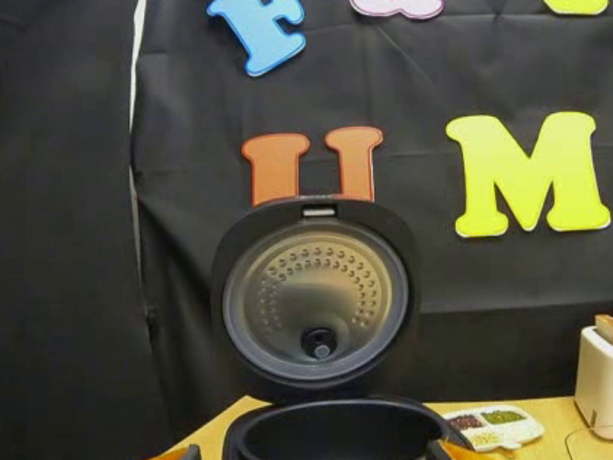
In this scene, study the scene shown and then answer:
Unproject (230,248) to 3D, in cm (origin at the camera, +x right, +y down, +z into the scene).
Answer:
(-7.7, 2.0, 46.5)

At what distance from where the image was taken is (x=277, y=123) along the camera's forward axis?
1.015 m

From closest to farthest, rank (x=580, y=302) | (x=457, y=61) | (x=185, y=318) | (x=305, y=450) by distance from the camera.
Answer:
1. (x=305, y=450)
2. (x=580, y=302)
3. (x=457, y=61)
4. (x=185, y=318)

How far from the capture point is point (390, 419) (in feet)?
1.450

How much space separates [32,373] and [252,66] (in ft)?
3.005

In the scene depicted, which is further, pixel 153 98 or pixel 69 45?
pixel 153 98

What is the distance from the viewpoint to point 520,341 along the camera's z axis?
0.841 metres

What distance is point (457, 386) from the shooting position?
87.1 cm

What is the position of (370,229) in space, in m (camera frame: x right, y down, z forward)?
(0.065, -0.001, 0.471)

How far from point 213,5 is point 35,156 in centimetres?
61.9

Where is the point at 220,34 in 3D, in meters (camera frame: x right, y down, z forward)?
(-0.218, -0.558, 1.060)

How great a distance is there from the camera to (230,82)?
3.449ft

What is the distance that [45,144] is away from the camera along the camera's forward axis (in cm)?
86.7

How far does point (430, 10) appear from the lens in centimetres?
94.3

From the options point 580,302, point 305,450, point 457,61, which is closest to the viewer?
point 305,450

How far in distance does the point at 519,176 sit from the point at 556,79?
0.898 feet

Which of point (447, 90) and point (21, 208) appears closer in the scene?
point (21, 208)

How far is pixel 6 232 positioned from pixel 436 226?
868 mm

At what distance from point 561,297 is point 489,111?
465mm

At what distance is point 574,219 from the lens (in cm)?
83.0

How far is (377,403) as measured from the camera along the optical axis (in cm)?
45.8

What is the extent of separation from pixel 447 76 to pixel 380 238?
0.647 m

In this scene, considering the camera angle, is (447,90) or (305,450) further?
(447,90)
